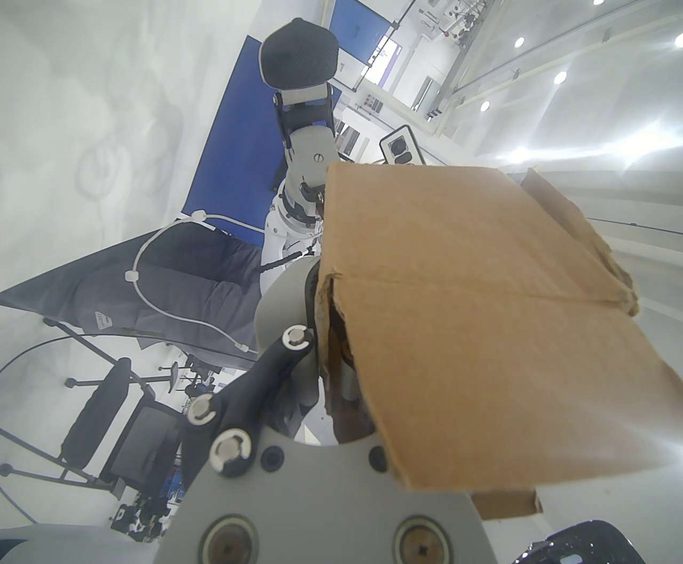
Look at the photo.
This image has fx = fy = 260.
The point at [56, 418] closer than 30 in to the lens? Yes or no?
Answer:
No
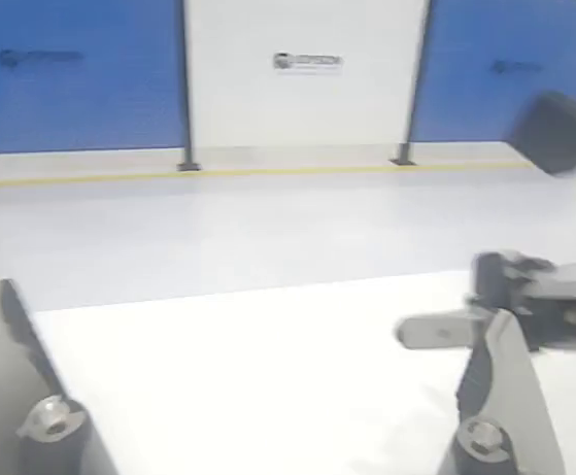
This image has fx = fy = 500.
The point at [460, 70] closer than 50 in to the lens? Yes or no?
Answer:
No
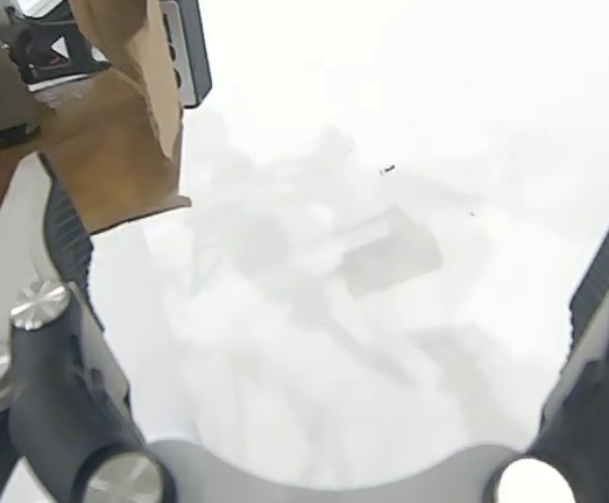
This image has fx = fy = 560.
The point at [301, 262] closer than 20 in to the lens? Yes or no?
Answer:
Yes
